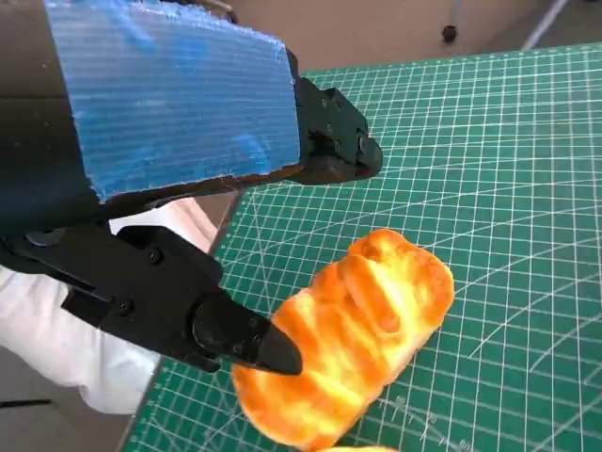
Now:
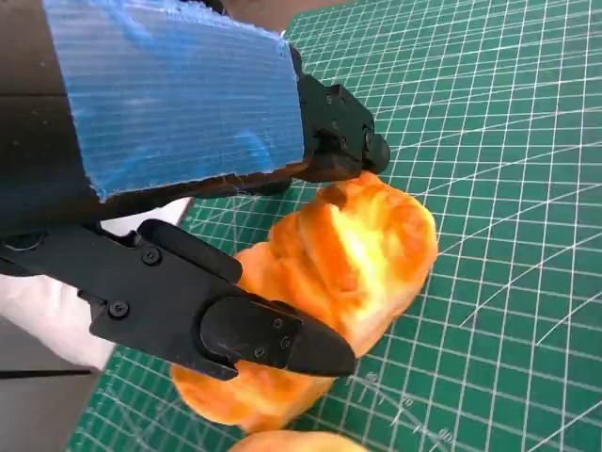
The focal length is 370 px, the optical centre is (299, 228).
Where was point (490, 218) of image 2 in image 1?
[487, 269]
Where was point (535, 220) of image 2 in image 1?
[522, 271]
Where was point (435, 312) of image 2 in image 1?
[449, 345]
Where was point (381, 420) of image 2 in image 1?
[411, 436]
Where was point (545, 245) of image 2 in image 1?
[530, 292]
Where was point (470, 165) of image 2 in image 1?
[468, 223]
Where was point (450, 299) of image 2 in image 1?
[460, 335]
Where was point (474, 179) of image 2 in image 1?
[472, 235]
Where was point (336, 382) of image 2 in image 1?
[371, 405]
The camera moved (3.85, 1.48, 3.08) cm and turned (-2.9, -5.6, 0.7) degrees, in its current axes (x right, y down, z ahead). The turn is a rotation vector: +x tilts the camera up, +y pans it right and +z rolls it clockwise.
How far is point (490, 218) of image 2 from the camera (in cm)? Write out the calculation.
Match in image 1: (487, 269)
Lens distortion: small
Corrected for the turn = (487, 269) rotated by (2.9, 5.6, -0.7) degrees = (534, 249)
Disparity in x = 534 - 490 = 44 px
Pixels from centre = 534 - 299 = 235 px
Depth = (focal length · move right - pixels from centre · move ahead) / disparity = (370 · 3.85 - 235 · 3.08) / 44 = (1424.5 - 723.8) / 44 = 700.7 / 44 = 15.9 cm
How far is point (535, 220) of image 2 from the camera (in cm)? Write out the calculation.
Match in image 1: (522, 271)
Lens distortion: small
Corrected for the turn = (522, 271) rotated by (2.9, 5.6, -0.7) degrees = (574, 251)
Disparity in x = 574 - 535 = 39 px
Pixels from centre = 574 - 299 = 275 px
Depth = (focal length · move right - pixels from centre · move ahead) / disparity = (370 · 3.85 - 275 · 3.08) / 39 = (1424.5 - 847) / 39 = 577.5 / 39 = 14.8 cm
